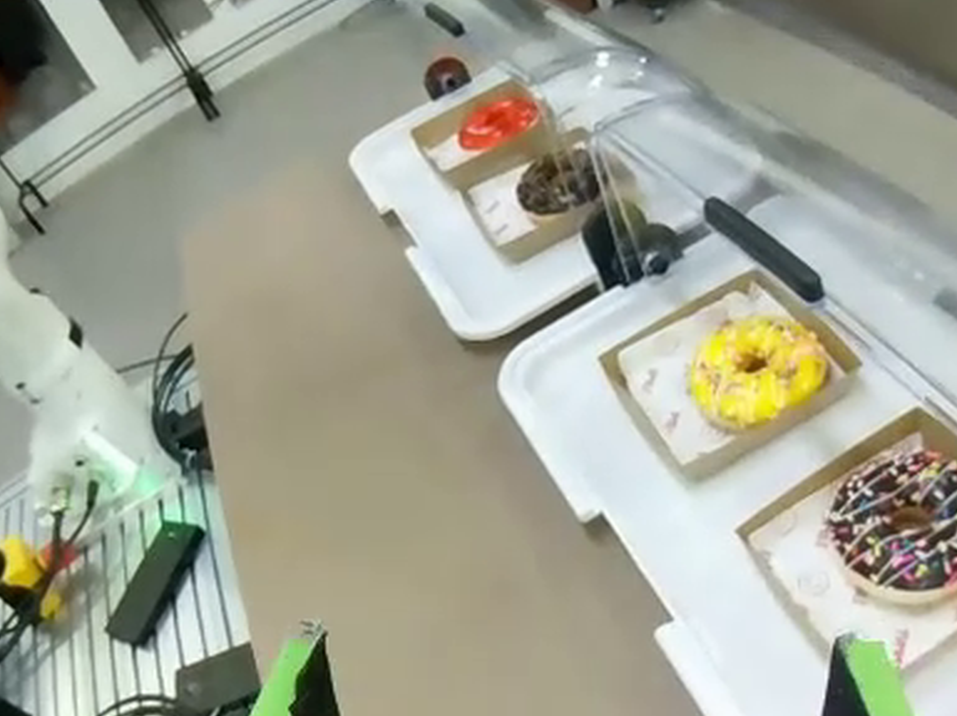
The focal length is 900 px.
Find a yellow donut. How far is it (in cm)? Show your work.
Position in the image: (761, 366)
Opposite edges: (694, 401), (815, 336)
Size in pixels = √((815 - 694)² + (401 - 336)²) = 137 px
True size ≈ 9.4 cm
Distance = focal length × true size / size in pixels = 900 × 9.4 / 137 = 61.8 cm
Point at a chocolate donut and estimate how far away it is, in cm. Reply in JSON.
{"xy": [911, 523], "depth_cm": 47.2}
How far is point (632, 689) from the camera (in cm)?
51.2
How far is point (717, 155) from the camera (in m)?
0.52
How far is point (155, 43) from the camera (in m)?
3.94
